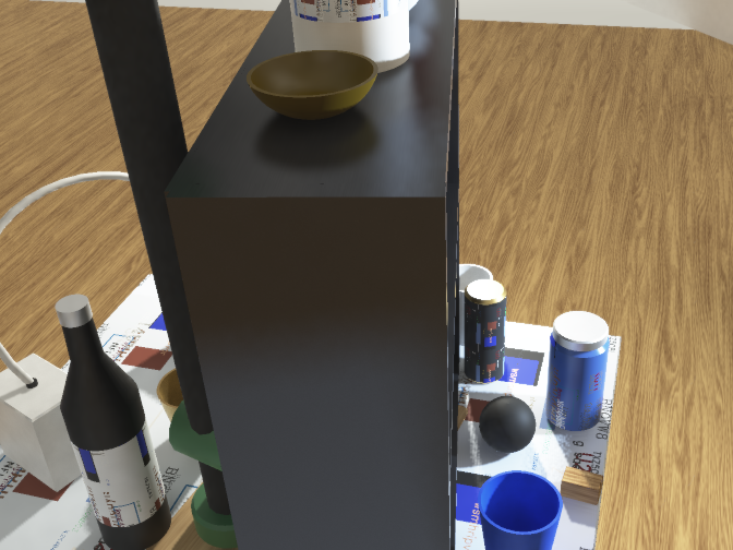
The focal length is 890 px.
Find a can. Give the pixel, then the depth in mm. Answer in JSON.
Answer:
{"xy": [484, 331], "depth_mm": 1108}

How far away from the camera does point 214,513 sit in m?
0.96

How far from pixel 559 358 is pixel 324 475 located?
0.48 m

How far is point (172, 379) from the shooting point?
3.600 feet

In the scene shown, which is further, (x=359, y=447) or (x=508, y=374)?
(x=508, y=374)

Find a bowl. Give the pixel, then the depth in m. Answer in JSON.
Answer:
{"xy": [313, 80], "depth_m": 0.626}

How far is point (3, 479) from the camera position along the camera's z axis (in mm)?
1070

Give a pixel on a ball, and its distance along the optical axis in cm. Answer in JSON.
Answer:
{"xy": [507, 425], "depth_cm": 101.3}

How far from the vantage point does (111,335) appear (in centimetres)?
130.1

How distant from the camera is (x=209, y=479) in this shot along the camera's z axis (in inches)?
36.58

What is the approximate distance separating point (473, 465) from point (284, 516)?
17.27 inches

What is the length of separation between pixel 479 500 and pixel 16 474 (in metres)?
0.57

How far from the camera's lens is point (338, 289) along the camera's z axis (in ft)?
1.74

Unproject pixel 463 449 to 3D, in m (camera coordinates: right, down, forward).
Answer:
(0.116, 0.209, 1.063)

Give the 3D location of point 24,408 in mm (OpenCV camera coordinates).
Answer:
(-381, 149, 1002)

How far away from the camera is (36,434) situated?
0.99m

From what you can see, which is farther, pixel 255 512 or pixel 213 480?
pixel 213 480

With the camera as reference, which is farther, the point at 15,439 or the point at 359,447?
the point at 15,439

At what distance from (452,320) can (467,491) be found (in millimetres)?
276

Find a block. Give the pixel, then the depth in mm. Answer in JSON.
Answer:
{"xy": [581, 486], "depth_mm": 970}

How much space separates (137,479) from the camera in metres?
0.92
